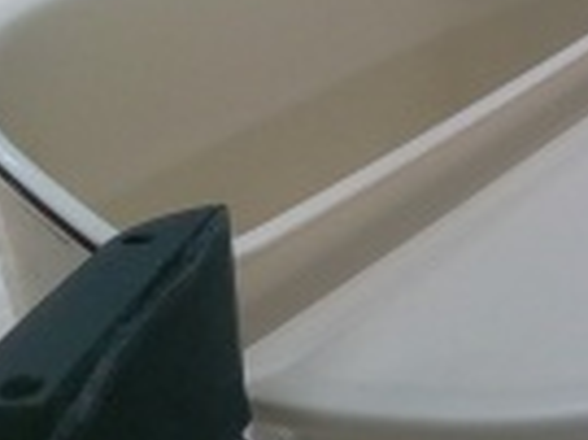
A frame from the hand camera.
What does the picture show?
It's a blurry close-up of a dark gripper finger in front of smooth beige and off-white surfaces with pale edges.
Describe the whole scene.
A dark gripper finger with small holes in it rises from the lower left. Behind it are beige surfaces bordered by pale, rim-like strips that run diagonally, and a smooth off-white surface fills the lower right. The image is soft and blurry, so it's hard to tell exactly what the pale object is.
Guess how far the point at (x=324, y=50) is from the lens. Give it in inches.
8.7 in.
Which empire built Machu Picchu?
Machu Picchu was built by the Inca Empire.
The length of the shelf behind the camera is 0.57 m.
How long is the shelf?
The shelf is 0.57 m long.
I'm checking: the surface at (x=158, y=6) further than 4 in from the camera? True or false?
True.
